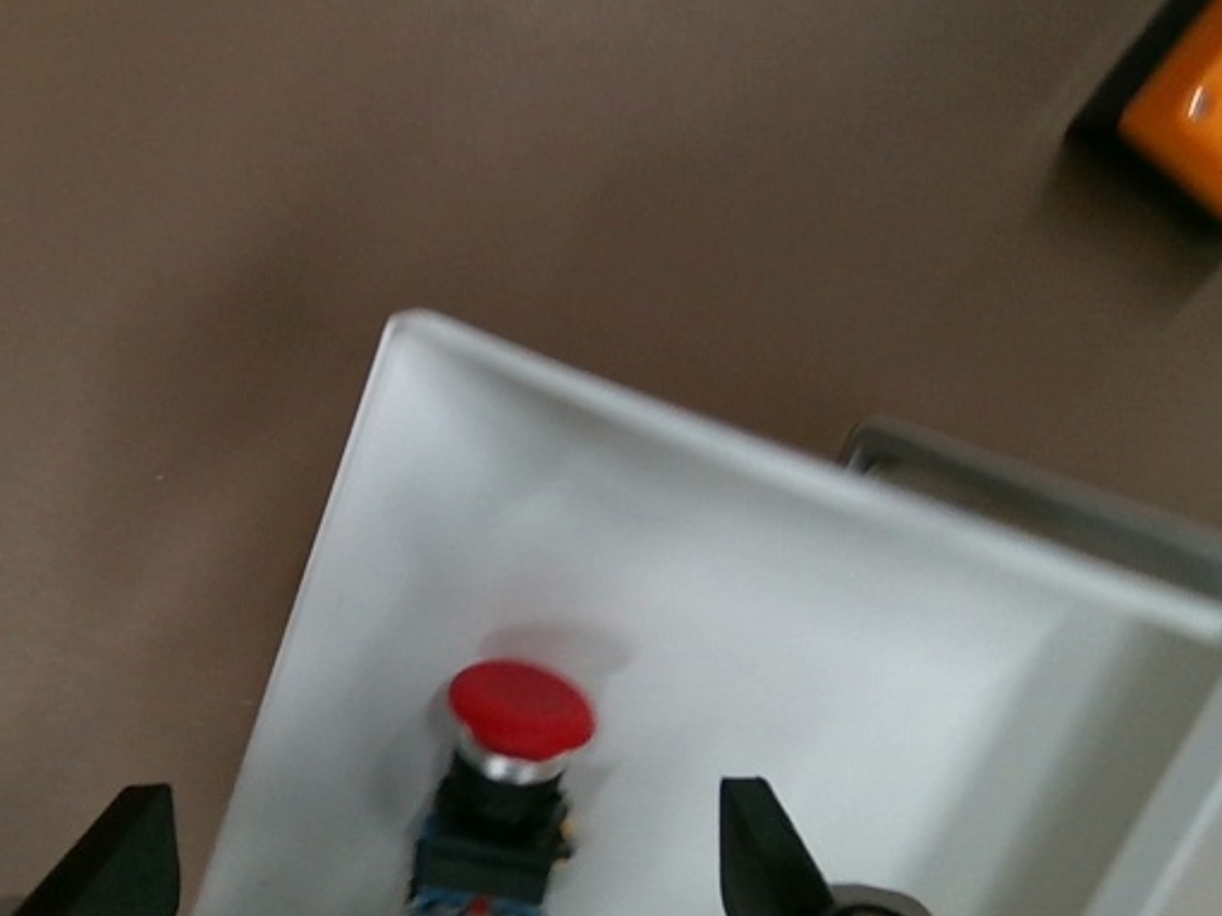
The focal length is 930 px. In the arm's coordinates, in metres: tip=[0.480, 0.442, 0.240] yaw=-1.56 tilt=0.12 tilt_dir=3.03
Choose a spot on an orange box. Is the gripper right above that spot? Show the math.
Orange box: at (1199, 120)
Going straight down, the gripper lands at: (472, 593)
Error right in the picture ≈ 0.244 m
Error up in the picture ≈ 0.131 m
Picture right, in the arm's axes = (cos(yaw), sin(yaw)) = (cos(-1.56), sin(-1.56)) = (0.011, -1.000)
Picture up, in the arm's axes = (-sin(yaw), cos(yaw)) = (1.000, 0.011)
Move = error right × picture right + error up × picture up = 0.244 × (0.011, -1.000) + 0.131 × (1.000, 0.011) = (0.134, -0.243) m
Goal = tip + move = (0.480, 0.442) + (0.134, -0.243) = (0.614, 0.199) m
Distance to move = √(0.134² + (-0.243)²) = 0.277 m
Lined up (within 0.02 m)? 0.277 ≥ 0.02, so no
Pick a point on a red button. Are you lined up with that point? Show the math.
Red button: at (517, 706)
Going straight down, the gripper lands at: (472, 593)
Error right in the picture ≈ 0.012 m
Error up in the picture ≈ -0.023 m
Picture right, in the arm's axes = (cos(yaw), sin(yaw)) = (cos(-1.56), sin(-1.56)) = (0.011, -1.000)
Picture up, in the arm's axes = (-sin(yaw), cos(yaw)) = (1.000, 0.011)
Move = error right × picture right + error up × picture up = 0.012 × (0.011, -1.000) + (-0.023) × (1.000, 0.011) = (-0.023, -0.012) m
Goal = tip + move = (0.480, 0.442) + (-0.023, -0.012) = (0.457, 0.430) m
Distance to move = √((-0.023)² + (-0.012)²) = 0.026 m
Lined up (within 0.02 m)? 0.026 ≥ 0.02, so no
